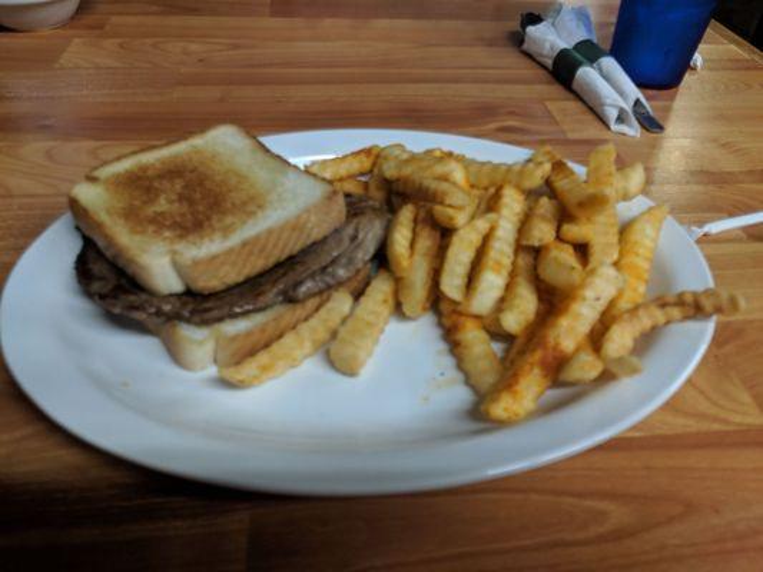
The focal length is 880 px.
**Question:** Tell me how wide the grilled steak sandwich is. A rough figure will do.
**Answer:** 5 inches.

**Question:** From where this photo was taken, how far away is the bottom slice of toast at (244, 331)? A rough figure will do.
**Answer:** 14 inches.

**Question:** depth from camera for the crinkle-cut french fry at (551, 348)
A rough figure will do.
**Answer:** 13 inches.

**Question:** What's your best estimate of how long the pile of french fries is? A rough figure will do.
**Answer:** 9 inches.

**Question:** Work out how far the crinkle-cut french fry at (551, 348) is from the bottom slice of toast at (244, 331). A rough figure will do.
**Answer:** 5 inches.

